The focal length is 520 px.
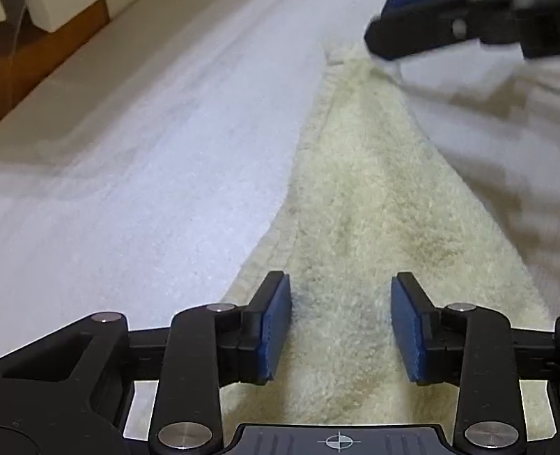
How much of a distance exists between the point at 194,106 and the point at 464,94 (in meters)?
0.13

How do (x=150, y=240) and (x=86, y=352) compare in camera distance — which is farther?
(x=150, y=240)

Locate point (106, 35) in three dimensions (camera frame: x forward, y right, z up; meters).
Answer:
(0.249, -0.093, 0.097)

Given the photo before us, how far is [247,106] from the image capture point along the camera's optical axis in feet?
0.74

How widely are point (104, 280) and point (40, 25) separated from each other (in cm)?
12.1

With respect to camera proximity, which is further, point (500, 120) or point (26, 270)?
point (500, 120)

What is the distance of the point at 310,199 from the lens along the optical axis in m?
0.19

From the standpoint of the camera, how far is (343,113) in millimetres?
209

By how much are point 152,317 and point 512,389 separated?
5.25 inches

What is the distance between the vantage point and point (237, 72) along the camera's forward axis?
0.24m

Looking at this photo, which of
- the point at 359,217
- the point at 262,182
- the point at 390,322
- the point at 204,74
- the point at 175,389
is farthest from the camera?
the point at 204,74

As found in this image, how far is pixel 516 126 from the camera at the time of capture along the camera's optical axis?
0.22 m

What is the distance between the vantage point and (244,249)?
0.19 m

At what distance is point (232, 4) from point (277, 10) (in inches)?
0.97

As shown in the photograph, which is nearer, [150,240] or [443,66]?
[150,240]

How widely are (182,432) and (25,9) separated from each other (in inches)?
8.32

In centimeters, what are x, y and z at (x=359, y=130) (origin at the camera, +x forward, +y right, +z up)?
(20.2, 3.1, 3.8)

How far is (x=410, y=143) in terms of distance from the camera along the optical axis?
197 mm

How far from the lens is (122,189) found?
20.5 centimetres

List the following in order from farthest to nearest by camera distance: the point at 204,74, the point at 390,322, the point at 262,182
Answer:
1. the point at 204,74
2. the point at 262,182
3. the point at 390,322

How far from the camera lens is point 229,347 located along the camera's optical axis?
0.345 feet

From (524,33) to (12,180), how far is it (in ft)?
0.68

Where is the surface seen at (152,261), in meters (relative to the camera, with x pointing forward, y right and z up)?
(0.190, -0.047, -0.013)
